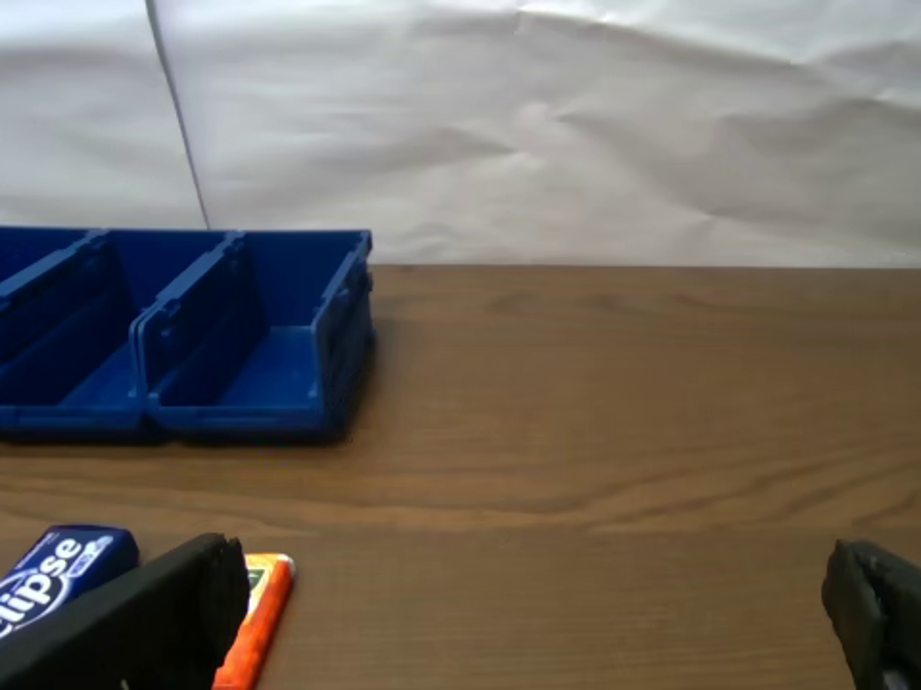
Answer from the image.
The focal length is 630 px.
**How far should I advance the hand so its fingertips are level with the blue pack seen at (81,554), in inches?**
4.6

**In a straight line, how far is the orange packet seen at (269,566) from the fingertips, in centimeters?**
22.4

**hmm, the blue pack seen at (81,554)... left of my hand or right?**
left

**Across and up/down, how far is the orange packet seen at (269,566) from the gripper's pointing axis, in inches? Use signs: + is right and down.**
[-4.8, 5.6]

